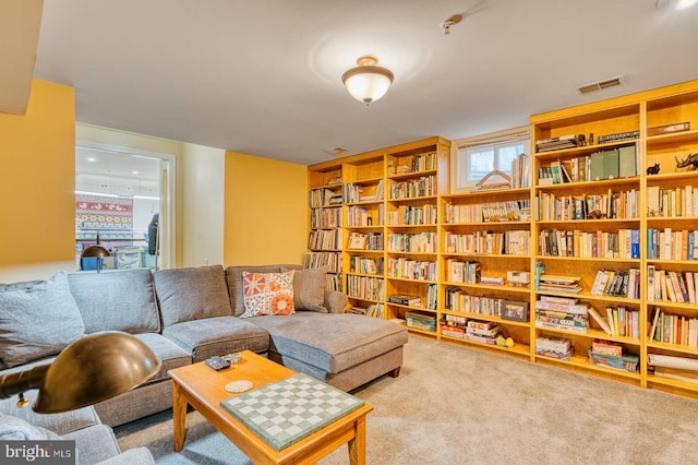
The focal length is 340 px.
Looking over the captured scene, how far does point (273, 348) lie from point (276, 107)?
6.51ft

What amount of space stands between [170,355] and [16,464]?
1.54 metres

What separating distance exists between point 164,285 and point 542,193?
3512mm

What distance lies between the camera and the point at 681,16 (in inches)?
65.4

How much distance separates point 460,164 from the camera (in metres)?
3.92

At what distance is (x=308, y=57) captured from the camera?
204 centimetres

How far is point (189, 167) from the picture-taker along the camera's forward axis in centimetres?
466

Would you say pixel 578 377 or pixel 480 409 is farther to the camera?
pixel 578 377

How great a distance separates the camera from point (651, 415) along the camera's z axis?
2199mm

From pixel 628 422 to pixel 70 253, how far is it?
13.1 feet

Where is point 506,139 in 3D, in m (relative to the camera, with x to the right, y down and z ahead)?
(1.67, -0.99, 3.56)

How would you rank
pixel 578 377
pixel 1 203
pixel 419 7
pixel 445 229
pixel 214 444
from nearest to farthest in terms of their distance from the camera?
1. pixel 419 7
2. pixel 214 444
3. pixel 1 203
4. pixel 578 377
5. pixel 445 229

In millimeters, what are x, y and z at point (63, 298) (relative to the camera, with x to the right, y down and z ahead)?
(-1845, 427, 2176)

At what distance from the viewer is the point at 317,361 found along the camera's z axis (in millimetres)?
2334

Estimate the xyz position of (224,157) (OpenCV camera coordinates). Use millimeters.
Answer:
(-1555, -930, 4188)

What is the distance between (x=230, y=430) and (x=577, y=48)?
2.69 meters

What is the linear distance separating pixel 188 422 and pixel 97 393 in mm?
1957

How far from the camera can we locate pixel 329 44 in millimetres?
1895

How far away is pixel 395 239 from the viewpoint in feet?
13.8

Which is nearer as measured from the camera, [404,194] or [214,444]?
[214,444]

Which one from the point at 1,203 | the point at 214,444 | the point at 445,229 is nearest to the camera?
the point at 214,444

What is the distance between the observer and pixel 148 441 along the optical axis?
1.90 metres
